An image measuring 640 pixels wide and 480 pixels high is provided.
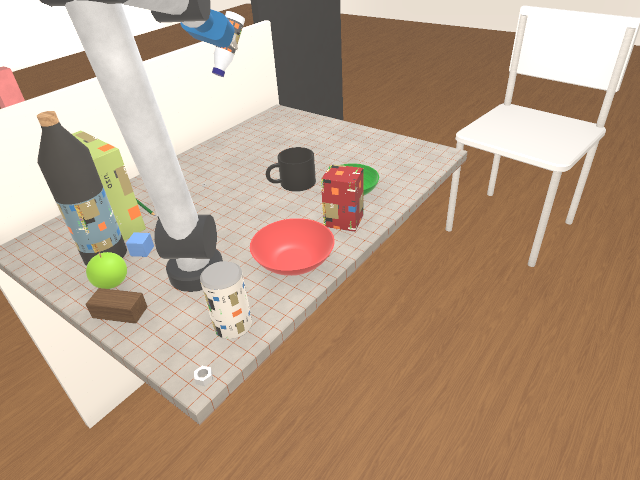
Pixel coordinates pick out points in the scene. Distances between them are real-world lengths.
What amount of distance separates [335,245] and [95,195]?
0.474 m

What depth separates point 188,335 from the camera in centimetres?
80.9

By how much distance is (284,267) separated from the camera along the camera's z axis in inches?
36.68

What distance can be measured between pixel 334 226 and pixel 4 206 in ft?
2.357

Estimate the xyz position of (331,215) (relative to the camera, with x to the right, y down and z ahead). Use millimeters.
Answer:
(25, -52, 1014)

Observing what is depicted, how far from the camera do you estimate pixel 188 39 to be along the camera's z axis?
5.055 meters

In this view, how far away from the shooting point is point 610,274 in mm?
1846

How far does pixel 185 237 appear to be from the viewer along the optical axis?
0.838 metres

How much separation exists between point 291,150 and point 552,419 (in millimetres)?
1072

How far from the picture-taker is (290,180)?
1148mm

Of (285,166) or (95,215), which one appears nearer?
(95,215)

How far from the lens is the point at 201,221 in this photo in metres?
0.845

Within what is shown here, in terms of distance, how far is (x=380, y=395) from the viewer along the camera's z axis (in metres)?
1.472

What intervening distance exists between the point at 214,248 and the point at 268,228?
4.96 inches

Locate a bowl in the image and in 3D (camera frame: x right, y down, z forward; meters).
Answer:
[292,246], at (-0.057, 0.013, 0.982)

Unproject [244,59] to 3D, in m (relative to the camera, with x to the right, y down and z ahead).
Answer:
(-0.230, -0.549, 1.443)

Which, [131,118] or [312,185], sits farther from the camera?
[312,185]

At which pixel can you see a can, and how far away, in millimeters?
(226, 299), 738 millimeters

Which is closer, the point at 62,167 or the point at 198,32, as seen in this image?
the point at 62,167
